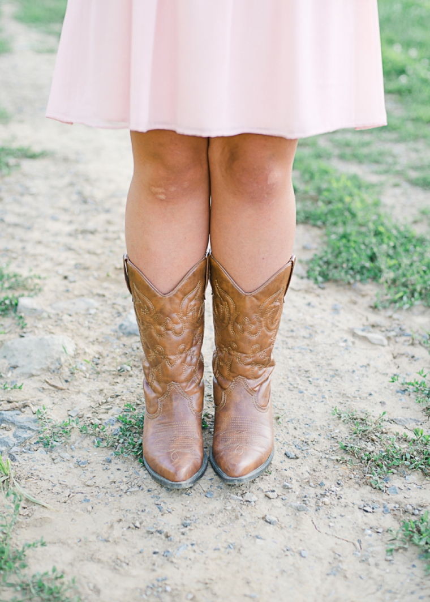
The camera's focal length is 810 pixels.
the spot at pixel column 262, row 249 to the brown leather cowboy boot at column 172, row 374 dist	0.24 m
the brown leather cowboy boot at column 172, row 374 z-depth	1.26 m
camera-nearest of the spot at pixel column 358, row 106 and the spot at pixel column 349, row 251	the spot at pixel column 358, row 106
